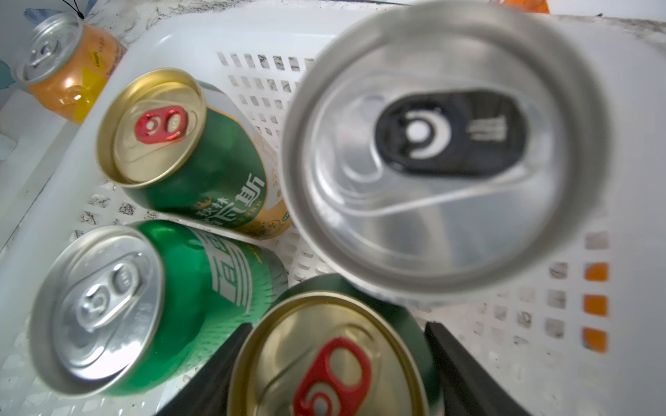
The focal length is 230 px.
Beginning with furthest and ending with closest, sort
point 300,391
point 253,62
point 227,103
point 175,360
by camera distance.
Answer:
point 253,62 > point 227,103 > point 175,360 > point 300,391

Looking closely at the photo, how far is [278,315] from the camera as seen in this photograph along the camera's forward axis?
70 millimetres

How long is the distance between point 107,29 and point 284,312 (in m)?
0.524

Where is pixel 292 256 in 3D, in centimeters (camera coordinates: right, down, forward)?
(-3.5, 3.9, 19.5)

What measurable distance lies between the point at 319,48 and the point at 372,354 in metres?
0.132

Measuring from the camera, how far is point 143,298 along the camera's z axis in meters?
0.082

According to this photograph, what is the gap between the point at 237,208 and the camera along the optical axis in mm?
128

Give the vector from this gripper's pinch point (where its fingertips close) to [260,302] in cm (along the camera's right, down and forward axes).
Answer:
(-4.5, 0.2, 4.3)

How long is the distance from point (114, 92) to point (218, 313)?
5.03 inches

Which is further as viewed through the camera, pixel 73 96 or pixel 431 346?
pixel 73 96

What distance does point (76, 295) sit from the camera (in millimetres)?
87

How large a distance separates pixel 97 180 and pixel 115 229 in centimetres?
5.6

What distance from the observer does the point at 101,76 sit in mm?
149

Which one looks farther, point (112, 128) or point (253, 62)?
point (253, 62)

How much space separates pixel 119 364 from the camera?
0.077m

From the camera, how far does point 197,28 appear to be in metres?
0.138

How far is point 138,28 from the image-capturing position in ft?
1.113

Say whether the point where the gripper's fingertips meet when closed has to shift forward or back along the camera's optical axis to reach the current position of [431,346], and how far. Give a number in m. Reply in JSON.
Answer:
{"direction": "back", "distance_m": 0.020}

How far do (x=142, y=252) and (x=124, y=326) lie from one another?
0.077 ft

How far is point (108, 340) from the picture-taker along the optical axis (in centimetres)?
8.0

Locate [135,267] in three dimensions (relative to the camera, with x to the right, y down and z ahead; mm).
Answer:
(-73, 21, 85)

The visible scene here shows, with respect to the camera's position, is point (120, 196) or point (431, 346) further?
point (120, 196)

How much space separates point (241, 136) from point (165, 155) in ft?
0.110

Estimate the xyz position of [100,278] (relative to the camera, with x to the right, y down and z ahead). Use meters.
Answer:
(-0.088, 0.025, 0.087)

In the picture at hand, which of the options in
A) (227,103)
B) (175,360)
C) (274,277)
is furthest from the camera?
(274,277)

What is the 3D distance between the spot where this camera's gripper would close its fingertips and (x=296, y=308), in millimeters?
36

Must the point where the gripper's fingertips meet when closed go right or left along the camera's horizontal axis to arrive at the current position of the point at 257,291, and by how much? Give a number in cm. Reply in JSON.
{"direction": "left", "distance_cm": 4.5}
